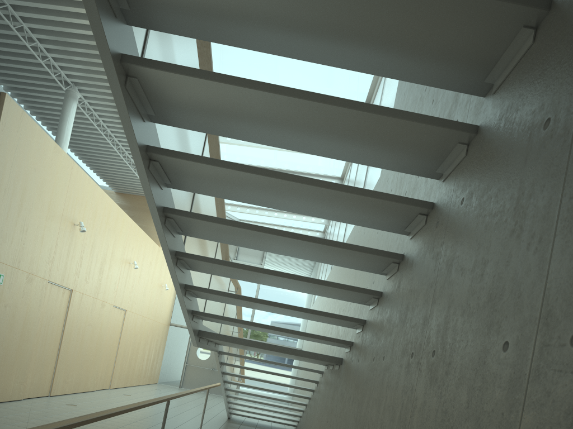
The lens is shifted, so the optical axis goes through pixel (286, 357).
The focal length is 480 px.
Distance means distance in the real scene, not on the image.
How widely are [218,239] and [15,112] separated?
4.92 meters

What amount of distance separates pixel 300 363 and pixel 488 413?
46.3 feet

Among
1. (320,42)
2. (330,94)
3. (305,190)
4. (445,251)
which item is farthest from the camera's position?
(330,94)

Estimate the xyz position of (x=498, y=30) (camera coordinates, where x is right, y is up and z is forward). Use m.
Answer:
(0.72, 1.11, 1.62)

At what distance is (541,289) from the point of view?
121 cm

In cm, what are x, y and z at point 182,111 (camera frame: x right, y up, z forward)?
(-50, 117, 227)

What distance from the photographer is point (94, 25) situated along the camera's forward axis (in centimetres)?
178

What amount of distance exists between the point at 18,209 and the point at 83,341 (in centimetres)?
355

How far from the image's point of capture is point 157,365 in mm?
16058

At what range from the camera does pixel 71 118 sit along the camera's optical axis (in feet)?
25.8

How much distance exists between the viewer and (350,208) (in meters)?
2.67

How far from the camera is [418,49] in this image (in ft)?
5.85

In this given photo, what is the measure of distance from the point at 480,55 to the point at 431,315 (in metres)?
1.00

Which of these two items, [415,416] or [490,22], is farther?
[415,416]

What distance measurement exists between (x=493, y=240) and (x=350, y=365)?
2728 millimetres

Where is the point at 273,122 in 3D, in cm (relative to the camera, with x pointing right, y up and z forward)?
(-6, 109, 221)

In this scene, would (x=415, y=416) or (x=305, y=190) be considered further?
(x=305, y=190)

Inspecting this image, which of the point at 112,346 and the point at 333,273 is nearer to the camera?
the point at 333,273

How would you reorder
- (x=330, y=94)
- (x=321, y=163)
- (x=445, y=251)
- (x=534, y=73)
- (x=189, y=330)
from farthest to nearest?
(x=321, y=163) > (x=330, y=94) > (x=189, y=330) > (x=445, y=251) > (x=534, y=73)

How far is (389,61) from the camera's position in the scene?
73.8 inches

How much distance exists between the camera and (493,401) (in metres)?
1.36

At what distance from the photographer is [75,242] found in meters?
8.61

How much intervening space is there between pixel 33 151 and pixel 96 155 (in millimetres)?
4489
